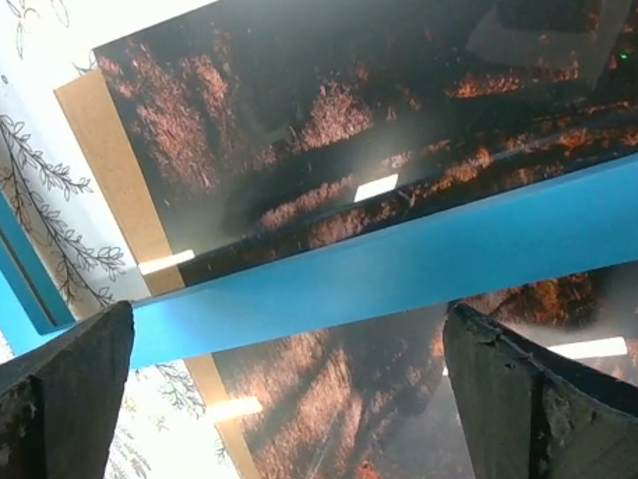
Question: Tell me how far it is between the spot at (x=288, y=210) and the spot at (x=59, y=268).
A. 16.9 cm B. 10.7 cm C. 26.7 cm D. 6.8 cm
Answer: B

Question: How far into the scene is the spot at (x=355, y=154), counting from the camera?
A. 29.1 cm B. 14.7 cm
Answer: B

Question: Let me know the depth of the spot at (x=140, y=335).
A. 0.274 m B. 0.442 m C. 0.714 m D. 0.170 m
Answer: D

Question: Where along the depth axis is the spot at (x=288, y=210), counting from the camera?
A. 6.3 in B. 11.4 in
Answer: A

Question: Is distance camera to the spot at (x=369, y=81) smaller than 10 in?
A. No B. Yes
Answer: B

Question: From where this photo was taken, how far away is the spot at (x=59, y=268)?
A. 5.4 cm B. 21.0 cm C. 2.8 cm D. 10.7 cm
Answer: B

